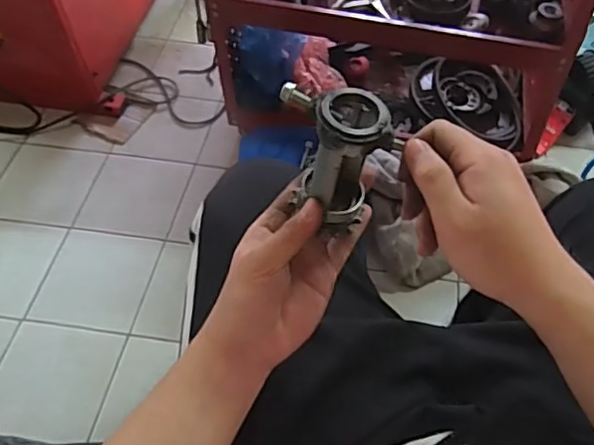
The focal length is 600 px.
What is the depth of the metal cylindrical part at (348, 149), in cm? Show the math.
Endpoints: (343, 87), (343, 230)
Physical span ≈ 10.3 cm
Span in the image = 230 - 87 = 143 px
Depth = focal length * physical span / span in the image = 600 * 10.3 / 143 = 43.2 cm
